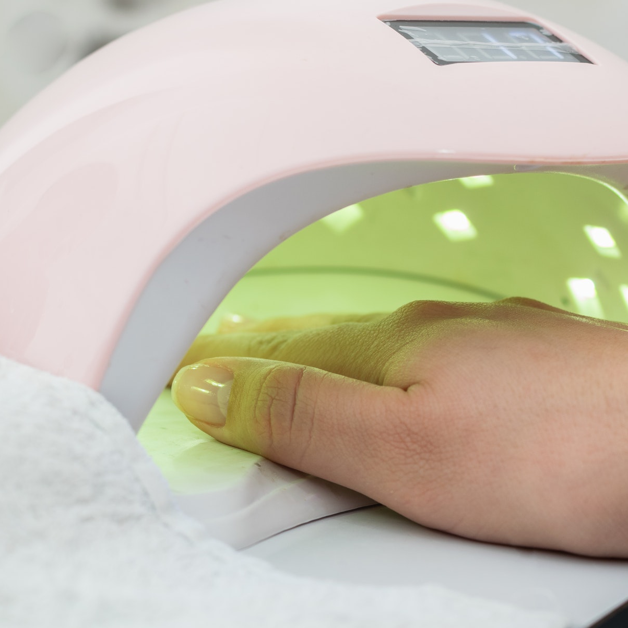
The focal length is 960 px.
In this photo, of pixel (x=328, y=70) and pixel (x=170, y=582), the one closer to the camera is pixel (x=170, y=582).
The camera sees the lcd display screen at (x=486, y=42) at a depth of 23 centimetres.
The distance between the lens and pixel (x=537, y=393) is 21 centimetres.
